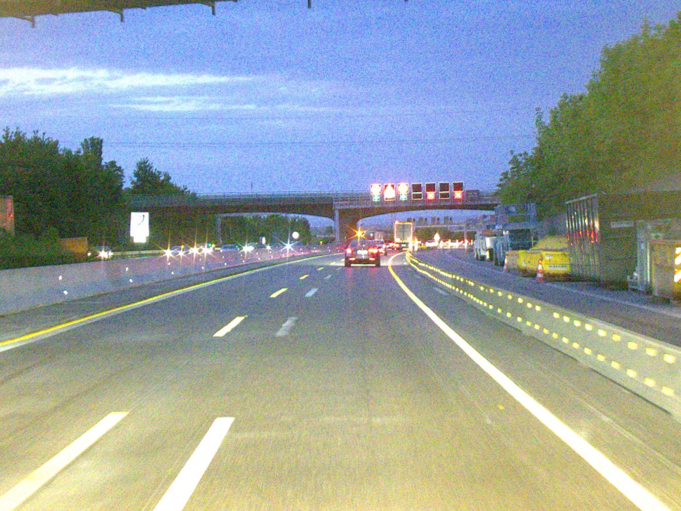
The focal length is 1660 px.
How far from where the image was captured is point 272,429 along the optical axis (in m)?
13.2

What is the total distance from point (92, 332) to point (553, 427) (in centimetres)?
1354

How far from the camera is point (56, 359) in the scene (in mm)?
19925

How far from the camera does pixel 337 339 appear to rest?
953 inches

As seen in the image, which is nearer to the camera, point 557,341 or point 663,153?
point 557,341

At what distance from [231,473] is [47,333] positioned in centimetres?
1509

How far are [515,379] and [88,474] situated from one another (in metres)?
7.67

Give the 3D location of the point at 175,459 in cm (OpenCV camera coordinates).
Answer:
(-113, 139, 1135)

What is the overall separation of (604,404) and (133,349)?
8.85 m

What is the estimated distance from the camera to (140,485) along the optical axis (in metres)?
10.2

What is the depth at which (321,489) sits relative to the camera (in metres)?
10.0

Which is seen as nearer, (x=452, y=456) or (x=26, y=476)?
(x=26, y=476)

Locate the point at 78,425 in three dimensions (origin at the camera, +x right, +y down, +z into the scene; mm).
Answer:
(-2105, 1351, 13320)

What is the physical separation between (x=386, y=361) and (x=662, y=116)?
5601 centimetres

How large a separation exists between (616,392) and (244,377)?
4126 mm

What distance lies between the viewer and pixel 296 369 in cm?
1874

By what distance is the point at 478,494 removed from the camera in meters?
9.81

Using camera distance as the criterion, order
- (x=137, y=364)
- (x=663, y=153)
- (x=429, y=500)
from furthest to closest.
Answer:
(x=663, y=153) > (x=137, y=364) > (x=429, y=500)

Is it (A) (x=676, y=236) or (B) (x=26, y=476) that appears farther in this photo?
(A) (x=676, y=236)

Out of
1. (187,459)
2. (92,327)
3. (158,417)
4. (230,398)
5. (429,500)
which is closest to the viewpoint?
(429,500)

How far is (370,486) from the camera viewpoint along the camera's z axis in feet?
33.6

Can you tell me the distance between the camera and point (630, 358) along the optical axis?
1678 cm

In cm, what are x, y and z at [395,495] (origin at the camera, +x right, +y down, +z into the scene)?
(32, 140, 970)
